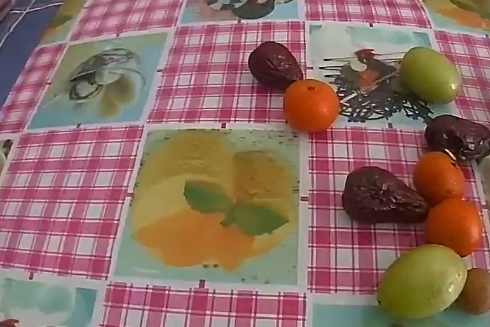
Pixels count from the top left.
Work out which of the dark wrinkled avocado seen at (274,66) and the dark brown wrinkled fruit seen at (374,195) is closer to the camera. The dark brown wrinkled fruit.
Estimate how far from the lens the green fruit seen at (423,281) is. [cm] 17.6 cm.
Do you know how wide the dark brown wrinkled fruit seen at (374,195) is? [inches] 1.2 in.
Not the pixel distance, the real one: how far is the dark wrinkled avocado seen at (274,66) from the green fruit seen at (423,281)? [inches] 7.1 in.
